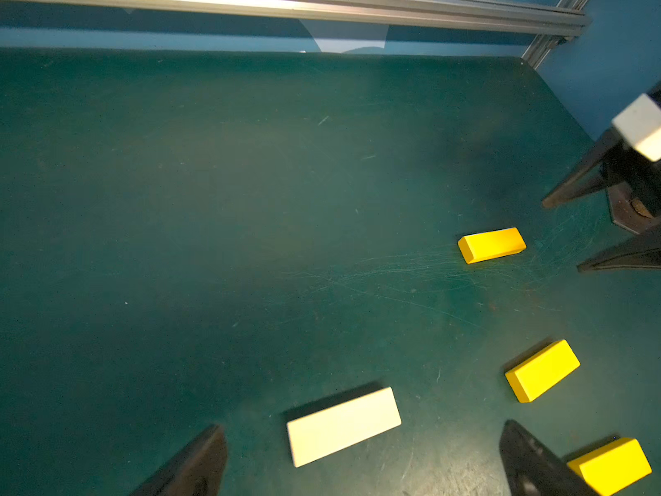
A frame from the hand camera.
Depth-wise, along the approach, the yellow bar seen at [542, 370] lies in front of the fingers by 13.8 centimeters.
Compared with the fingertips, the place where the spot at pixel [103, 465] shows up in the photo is lower.
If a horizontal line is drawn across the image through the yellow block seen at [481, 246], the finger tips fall below it.
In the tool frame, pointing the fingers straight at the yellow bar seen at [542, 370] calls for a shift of 18.0 centimeters right and 13.4 centimeters down.
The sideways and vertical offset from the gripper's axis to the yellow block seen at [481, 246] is 13.5 centimeters right and 4.6 centimeters down.
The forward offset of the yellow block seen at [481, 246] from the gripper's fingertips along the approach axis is 22.6 centimeters.
